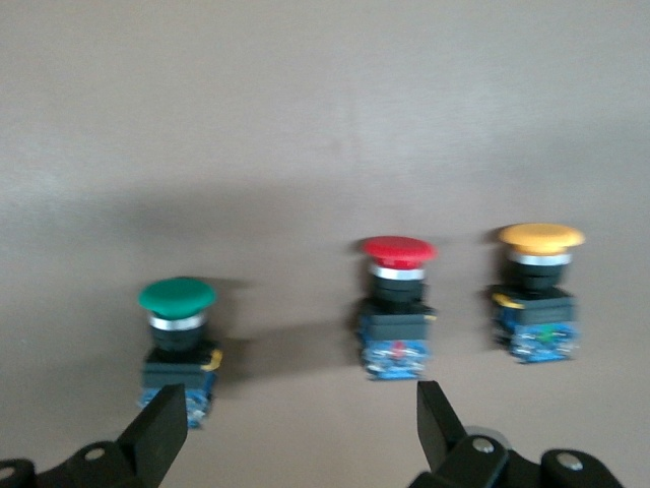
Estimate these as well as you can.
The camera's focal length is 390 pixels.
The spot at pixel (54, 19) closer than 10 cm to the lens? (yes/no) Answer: No
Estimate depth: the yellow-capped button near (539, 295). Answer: 22.2 cm
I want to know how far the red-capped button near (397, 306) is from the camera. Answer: 21.5 cm
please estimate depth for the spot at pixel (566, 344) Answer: 22.5 cm
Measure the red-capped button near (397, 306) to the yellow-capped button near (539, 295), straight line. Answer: 8.3 cm
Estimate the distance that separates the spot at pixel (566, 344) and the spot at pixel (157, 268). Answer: 23.9 cm
